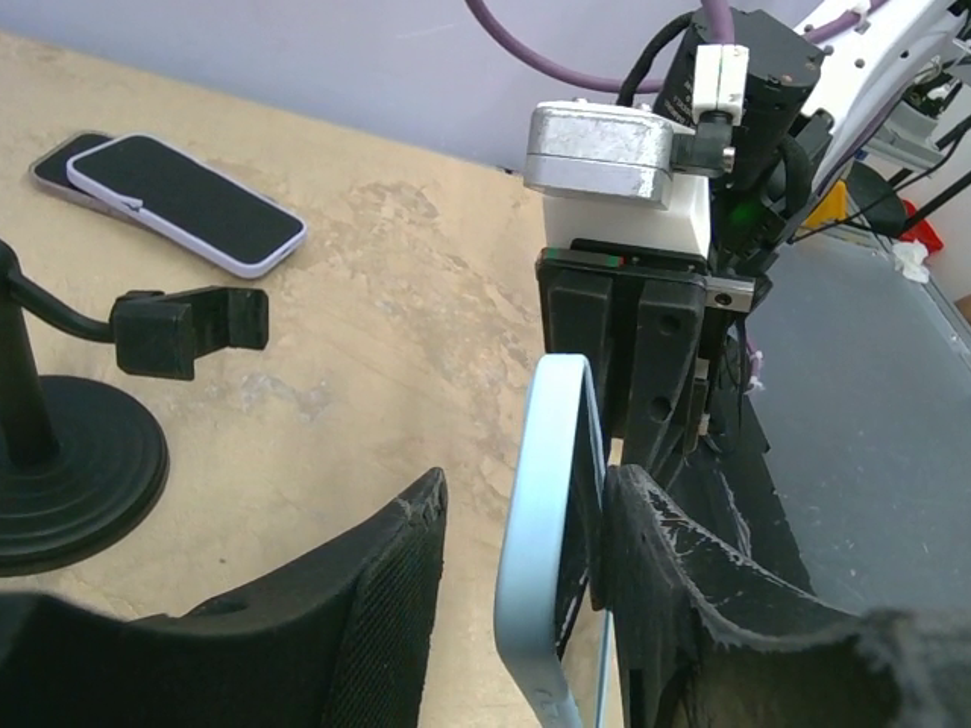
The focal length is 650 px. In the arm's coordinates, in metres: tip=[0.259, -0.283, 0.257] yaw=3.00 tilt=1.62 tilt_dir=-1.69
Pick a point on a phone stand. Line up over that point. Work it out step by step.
Phone stand: pixel (41, 446)
Where the gripper would land: below the image
Error right in the image ≈ -0.192 m
Error up in the image ≈ 0.110 m
Image right, in the arm's axes = (cos(yaw), sin(yaw)) = (cos(3.00), sin(3.00)) = (-0.990, 0.141)
Image up, in the arm's axes = (-sin(yaw), cos(yaw)) = (-0.141, -0.990)
Move = error right × image right + error up × image up = -0.192 × (-0.990, 0.141) + 0.110 × (-0.141, -0.990) = (0.175, -0.136) m
Goal = tip + move = (0.259, -0.283) + (0.175, -0.136) = (0.434, -0.419) m
Length of the move = √(0.175² + (-0.136)²) = 0.222 m
Lined up before the move (within 0.02 m)? 0.222 ≥ 0.02, so no
